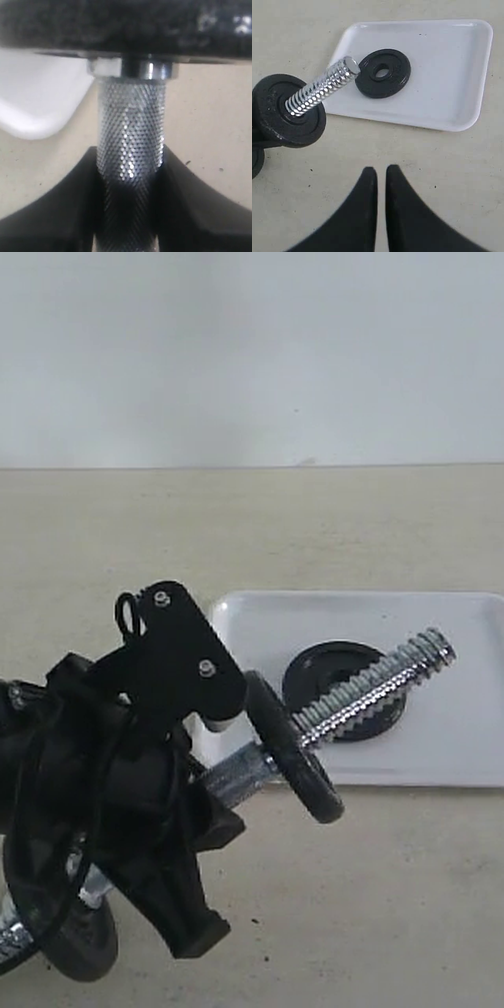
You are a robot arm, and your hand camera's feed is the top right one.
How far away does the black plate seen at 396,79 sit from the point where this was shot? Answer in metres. 0.390
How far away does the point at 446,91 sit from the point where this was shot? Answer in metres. 0.368
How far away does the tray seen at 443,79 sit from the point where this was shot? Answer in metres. 0.378
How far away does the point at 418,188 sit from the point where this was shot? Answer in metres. 0.321
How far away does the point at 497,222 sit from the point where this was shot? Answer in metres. 0.279
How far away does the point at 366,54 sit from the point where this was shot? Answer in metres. 0.451
